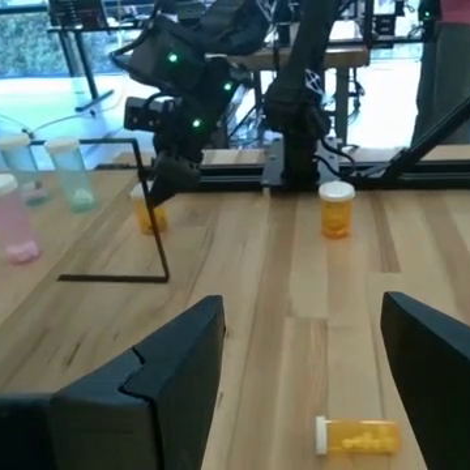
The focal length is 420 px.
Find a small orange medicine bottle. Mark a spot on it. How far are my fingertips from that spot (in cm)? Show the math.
Where the fingertips would meet: pixel (302, 313), depth ≈ 11.0 cm
Small orange medicine bottle: pixel (350, 436), depth ≈ 32.1 cm
Ahead = object depth − fingertip depth = 32.1 − 11.0 = 21.1 cm
Right of the fingertips ≈ 5.7 cm
Down from the fingertips ≈ 13.1 cm
Total distance = √(ahead² + right² + down²) = √(21.1² + 5.7² + 13.1²) = 25.5 cm
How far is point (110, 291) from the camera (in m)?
0.51
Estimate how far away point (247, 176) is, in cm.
71.3
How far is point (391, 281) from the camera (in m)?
0.49
